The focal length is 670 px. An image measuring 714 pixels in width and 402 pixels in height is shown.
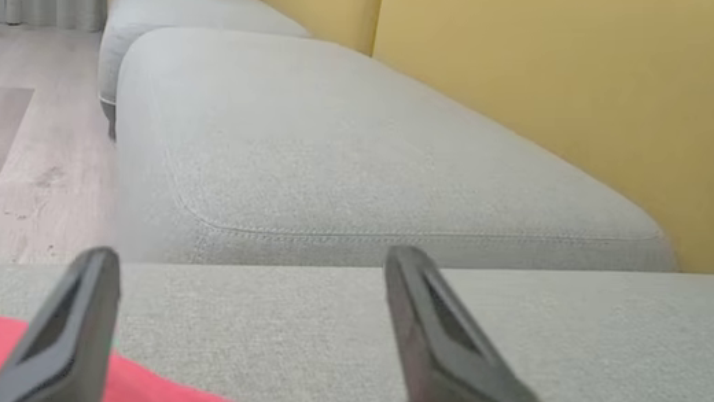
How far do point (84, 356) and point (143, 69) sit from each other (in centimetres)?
118.4

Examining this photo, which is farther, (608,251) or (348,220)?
(608,251)

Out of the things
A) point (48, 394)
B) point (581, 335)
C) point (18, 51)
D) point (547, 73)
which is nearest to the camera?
point (48, 394)

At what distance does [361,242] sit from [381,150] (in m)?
0.168

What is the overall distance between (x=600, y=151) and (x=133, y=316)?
29.43 inches

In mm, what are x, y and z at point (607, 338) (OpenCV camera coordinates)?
(141, 79, 404)

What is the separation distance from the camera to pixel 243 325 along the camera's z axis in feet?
1.156

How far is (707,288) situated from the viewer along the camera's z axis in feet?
1.731

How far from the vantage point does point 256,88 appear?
3.126 feet

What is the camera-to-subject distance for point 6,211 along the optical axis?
1249mm

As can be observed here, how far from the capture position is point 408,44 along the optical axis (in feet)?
4.973

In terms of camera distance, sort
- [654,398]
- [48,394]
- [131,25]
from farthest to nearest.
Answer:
1. [131,25]
2. [654,398]
3. [48,394]

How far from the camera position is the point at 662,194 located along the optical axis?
0.838 m

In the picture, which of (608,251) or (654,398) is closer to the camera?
(654,398)

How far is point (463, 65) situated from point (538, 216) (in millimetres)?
635

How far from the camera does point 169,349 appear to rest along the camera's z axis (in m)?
0.316

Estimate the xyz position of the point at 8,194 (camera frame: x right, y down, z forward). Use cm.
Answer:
(-73.3, -1.6, 132.6)

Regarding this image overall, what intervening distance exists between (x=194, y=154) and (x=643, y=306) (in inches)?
17.71

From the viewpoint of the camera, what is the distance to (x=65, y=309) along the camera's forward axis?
8.4 cm

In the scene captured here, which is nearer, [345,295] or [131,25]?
[345,295]

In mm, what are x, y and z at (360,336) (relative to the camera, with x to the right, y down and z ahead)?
(1, 72, 359)

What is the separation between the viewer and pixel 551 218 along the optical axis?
0.710 m

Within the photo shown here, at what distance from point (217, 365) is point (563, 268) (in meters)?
0.471
